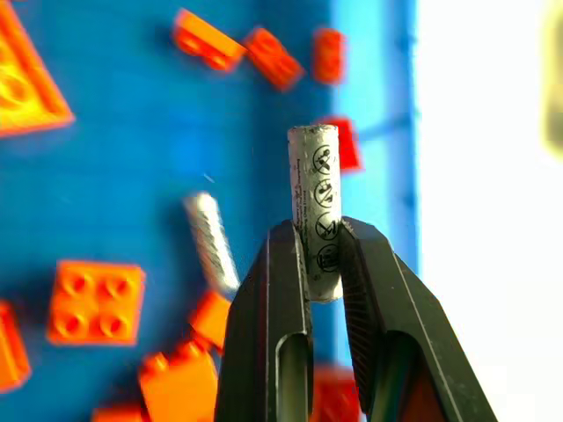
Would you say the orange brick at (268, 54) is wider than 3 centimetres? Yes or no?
no
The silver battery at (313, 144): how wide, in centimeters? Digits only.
1.3
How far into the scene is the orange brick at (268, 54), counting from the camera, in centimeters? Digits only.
18.5
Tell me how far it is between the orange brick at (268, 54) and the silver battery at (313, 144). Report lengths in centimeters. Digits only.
11.8
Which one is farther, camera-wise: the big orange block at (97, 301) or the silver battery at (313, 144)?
big orange block
